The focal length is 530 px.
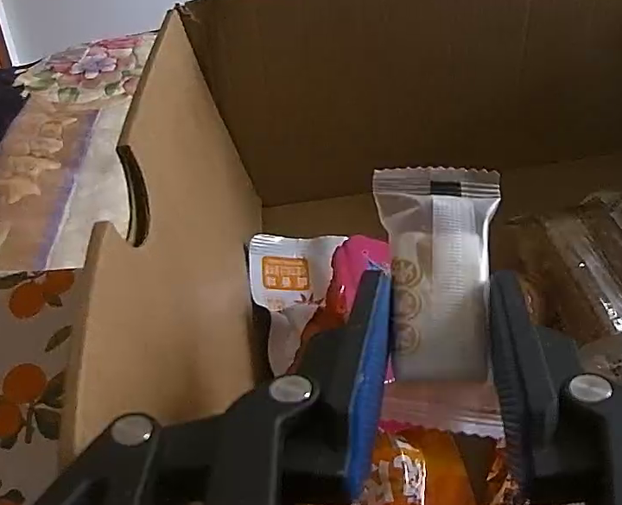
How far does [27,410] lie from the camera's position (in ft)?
0.747

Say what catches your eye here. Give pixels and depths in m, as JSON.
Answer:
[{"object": "box", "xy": [448, 64], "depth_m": 0.247}]

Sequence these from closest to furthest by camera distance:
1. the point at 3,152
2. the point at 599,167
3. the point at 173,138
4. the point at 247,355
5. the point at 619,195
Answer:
1. the point at 173,138
2. the point at 247,355
3. the point at 619,195
4. the point at 599,167
5. the point at 3,152

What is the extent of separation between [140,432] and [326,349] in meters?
0.038

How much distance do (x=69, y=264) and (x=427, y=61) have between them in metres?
0.514

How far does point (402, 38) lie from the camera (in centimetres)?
23.6

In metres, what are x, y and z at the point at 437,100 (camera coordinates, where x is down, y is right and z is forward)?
(-0.079, 0.065, 0.263)

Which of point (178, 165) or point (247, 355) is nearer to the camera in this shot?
point (178, 165)

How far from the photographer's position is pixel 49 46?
1.822m

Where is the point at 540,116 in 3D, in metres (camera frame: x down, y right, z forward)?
(-0.076, 0.130, 0.275)

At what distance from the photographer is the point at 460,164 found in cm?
29.5

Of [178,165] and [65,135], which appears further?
[65,135]

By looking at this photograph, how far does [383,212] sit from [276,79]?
13.4 cm

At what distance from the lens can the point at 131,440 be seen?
0.255ft

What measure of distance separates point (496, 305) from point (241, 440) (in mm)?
59

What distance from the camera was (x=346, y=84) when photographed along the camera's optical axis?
0.252m

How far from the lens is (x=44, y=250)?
1.995ft

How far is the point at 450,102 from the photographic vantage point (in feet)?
0.865
